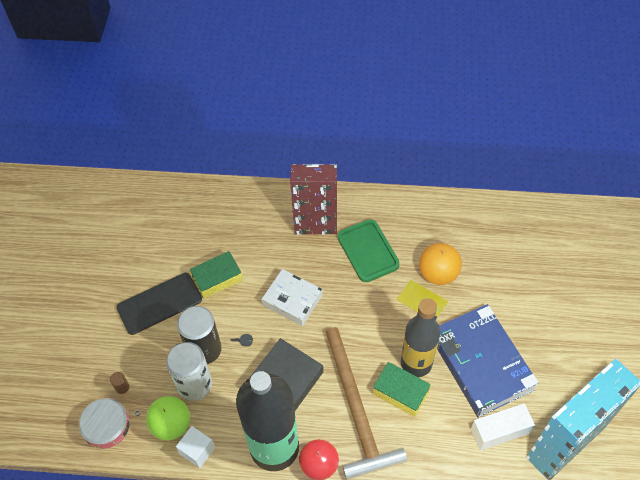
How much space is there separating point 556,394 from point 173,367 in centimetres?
69.2

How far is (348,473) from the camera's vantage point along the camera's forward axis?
1.43 metres

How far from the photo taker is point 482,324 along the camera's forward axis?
5.106ft

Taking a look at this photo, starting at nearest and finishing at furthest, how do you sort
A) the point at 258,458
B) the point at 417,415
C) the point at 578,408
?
the point at 578,408 < the point at 258,458 < the point at 417,415

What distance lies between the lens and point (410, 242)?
1693 mm

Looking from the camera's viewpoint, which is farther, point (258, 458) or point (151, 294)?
point (151, 294)

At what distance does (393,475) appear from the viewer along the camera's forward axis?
1447 millimetres

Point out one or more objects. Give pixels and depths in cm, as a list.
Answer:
- cylinder (119, 382): 150.0 cm
- book (484, 361): 151.8 cm

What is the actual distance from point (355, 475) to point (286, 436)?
0.18 metres

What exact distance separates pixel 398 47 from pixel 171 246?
5.692 feet

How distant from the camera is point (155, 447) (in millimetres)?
1481

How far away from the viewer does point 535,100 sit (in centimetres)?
300.0

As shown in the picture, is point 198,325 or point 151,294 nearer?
point 198,325

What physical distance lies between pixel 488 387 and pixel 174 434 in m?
0.56

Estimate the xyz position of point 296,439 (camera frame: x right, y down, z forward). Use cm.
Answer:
(-4.0, 33.7, 140.8)

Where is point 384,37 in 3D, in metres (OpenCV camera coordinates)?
(0.246, -0.773, 3.177)

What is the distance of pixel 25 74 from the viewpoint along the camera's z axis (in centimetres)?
311.3

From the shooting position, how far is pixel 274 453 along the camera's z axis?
136.8 centimetres
